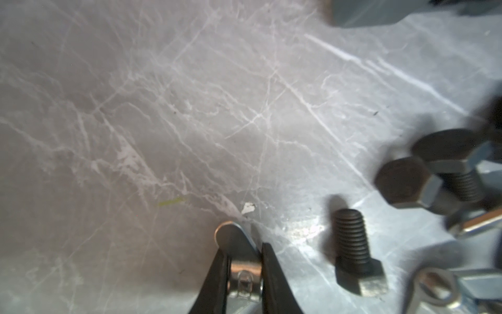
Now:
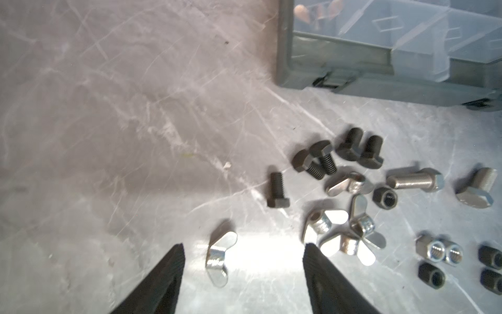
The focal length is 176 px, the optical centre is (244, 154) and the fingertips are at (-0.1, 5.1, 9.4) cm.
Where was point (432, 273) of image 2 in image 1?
out of view
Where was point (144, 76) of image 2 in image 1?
[61, 62]
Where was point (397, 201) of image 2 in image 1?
out of view
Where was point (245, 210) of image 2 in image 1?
[292, 282]
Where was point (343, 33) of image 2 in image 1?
out of view
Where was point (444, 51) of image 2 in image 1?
out of view
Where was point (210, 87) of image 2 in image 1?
[191, 57]
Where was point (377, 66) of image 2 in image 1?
out of view
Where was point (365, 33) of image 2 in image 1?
out of view
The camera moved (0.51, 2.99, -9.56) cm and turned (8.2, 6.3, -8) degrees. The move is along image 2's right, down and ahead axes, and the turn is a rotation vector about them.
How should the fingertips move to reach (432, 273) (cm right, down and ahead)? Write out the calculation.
In image 1: out of view, so can't triangulate
Depth by eye: about 20.0 cm
Right of the camera: about 21.3 cm
Down from the camera: about 12.6 cm
From the fingertips = (right, down, depth) - fingertips = (21.3, 12.6, 20.0) - (-0.1, 5.1, 9.4) = (21.4, 7.5, 10.6) cm
Between the fingers? no
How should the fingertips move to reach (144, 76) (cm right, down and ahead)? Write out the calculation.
In image 1: (61, 62)
Lens distortion: small
With the camera's turn undone = (61, 62) rotated by (-8.2, -6.3, 8) degrees = (47, 57)
Parallax in x = 47 - 144 = -97 px
Pixels from centre = 47 - 244 = -197 px
Depth = (focal length * move right - pixels from centre * move ahead) / parallax = (176 * 0.51 - (-197) * (-9.56)) / (-97) = (89.76 - 1883.32) / (-97) = -1793.56 / (-97) = 18.5 cm
Right of the camera: about -10.5 cm
Down from the camera: about -7.6 cm
From the fingertips = (right, down, depth) - fingertips = (-10.5, -7.6, 18.5) - (-0.1, 5.1, 9.4) = (-10.4, -12.7, 9.1) cm
Between the fingers? no
